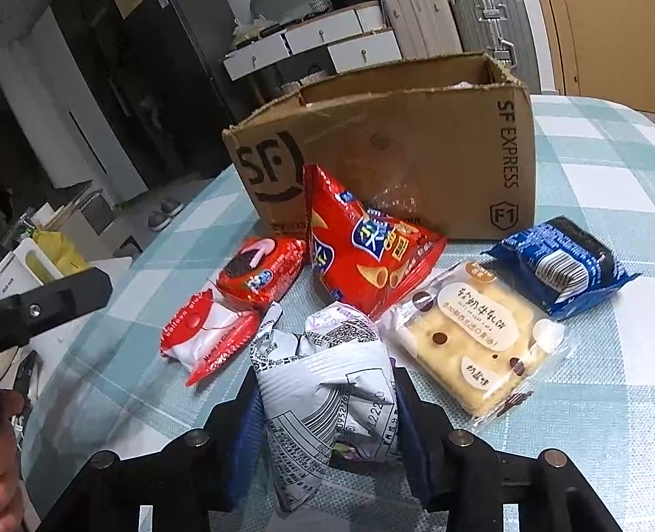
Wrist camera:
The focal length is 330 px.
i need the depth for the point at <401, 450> 9.5 cm
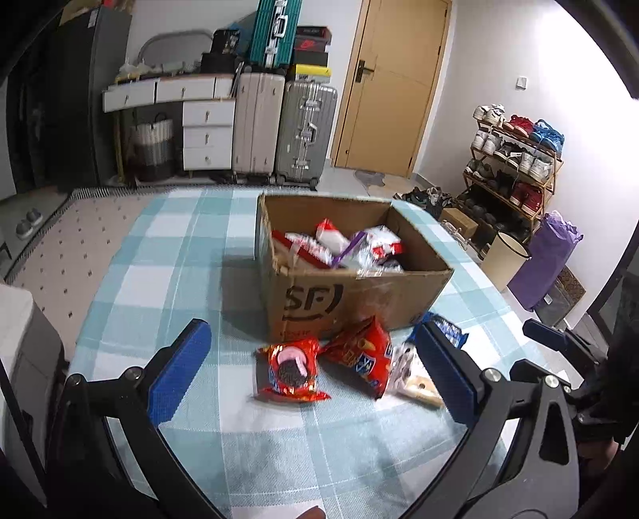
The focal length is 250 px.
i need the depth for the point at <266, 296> 33.2 cm
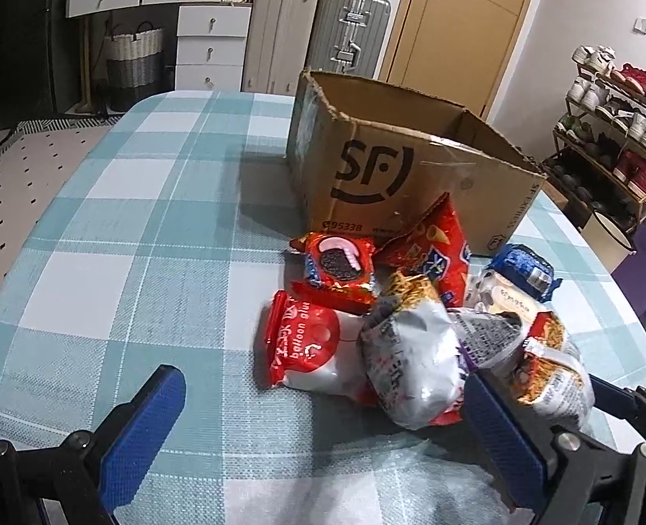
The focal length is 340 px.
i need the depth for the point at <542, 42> 223.3 cm
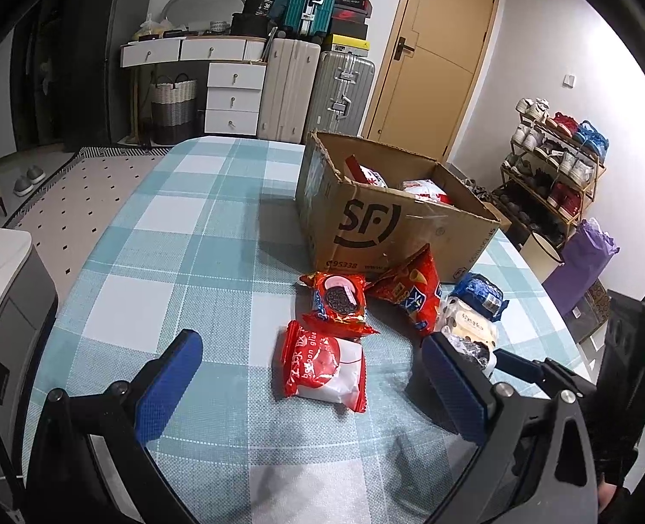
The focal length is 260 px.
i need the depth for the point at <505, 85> 205.8 cm
